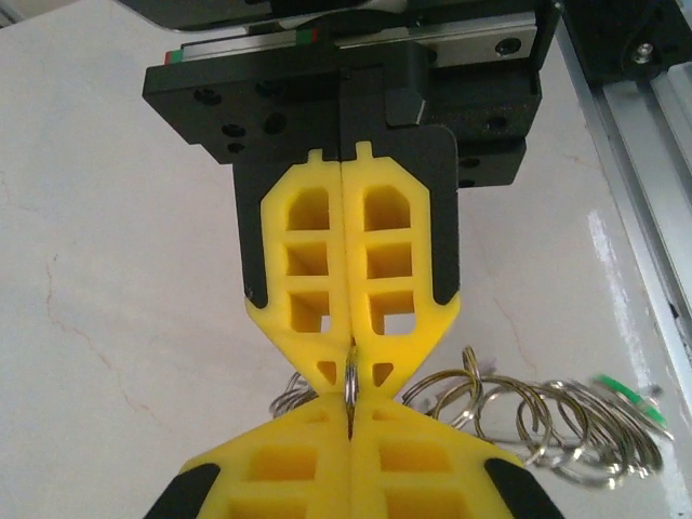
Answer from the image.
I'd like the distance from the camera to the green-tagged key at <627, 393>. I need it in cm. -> approx. 23.6 cm
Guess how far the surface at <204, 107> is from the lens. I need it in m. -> approx. 0.108 m
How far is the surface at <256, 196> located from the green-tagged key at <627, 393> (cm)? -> approx. 24.1 cm
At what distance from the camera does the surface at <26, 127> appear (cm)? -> approx. 50.6 cm
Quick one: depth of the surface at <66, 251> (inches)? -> approx. 16.0 in
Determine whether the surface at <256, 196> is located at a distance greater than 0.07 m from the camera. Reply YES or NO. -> YES
